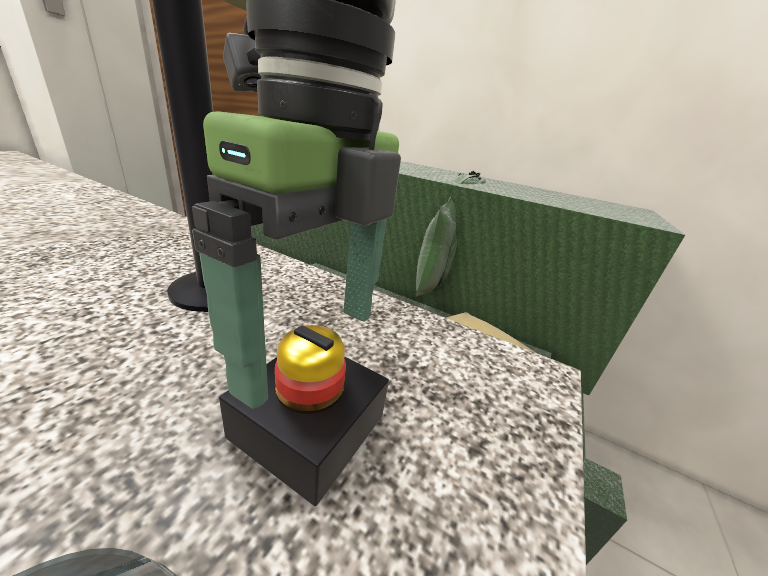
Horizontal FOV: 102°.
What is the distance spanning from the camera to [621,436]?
1.464m

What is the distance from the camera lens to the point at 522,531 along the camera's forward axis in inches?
9.17

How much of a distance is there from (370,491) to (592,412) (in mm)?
1659

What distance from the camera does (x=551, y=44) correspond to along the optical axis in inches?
43.51

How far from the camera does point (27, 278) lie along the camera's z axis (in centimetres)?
43.4

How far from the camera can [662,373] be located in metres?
1.292

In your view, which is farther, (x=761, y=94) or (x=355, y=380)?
(x=761, y=94)

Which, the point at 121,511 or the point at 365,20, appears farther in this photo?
the point at 121,511

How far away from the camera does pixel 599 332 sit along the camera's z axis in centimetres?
94.0

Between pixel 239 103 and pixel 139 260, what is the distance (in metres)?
1.637

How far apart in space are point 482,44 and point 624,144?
0.644 metres

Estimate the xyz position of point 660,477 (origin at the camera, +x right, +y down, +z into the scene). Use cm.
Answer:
(120.1, 82.3, 136.0)

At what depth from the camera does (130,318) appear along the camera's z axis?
38.8 cm

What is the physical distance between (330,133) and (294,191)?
34 mm

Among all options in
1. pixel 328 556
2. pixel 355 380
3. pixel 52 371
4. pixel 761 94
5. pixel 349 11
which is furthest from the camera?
pixel 761 94

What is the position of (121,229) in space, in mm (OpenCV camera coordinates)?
(-523, -116, 623)

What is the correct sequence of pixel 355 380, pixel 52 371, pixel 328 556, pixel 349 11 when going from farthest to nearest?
pixel 52 371 > pixel 355 380 > pixel 328 556 > pixel 349 11

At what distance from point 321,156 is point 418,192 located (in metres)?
0.966

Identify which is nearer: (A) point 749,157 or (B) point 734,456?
(A) point 749,157

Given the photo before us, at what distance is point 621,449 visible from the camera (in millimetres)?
1464

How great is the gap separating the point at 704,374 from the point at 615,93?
3.655 feet

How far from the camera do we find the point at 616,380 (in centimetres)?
138.9

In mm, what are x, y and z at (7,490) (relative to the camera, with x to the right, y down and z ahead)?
(-257, 138, 213)
